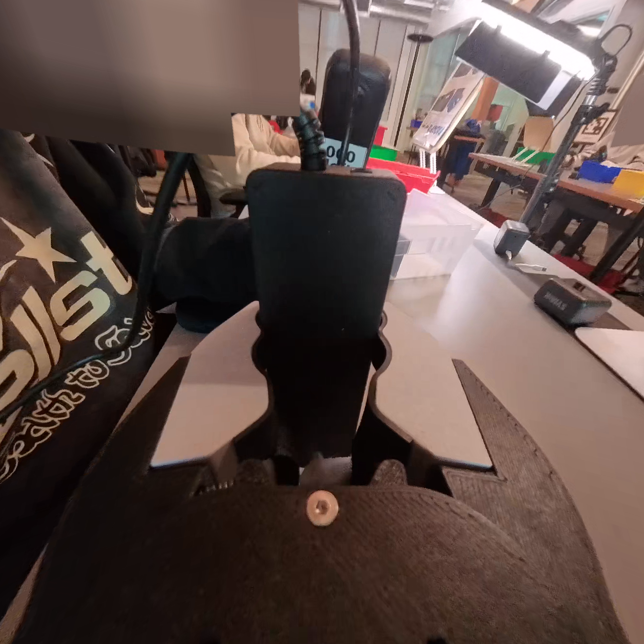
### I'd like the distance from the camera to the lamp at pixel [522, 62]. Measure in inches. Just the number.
23.2

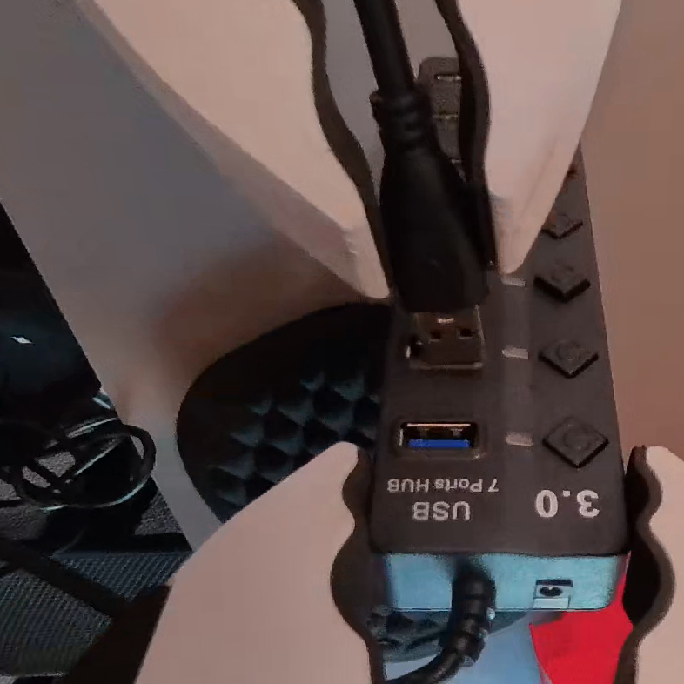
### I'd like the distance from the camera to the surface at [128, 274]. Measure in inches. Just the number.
11.7

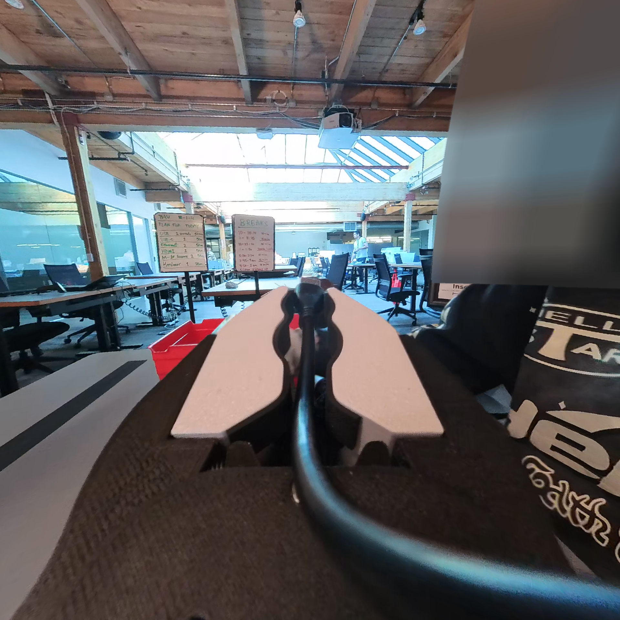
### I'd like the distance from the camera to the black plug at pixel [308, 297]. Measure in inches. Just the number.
5.2

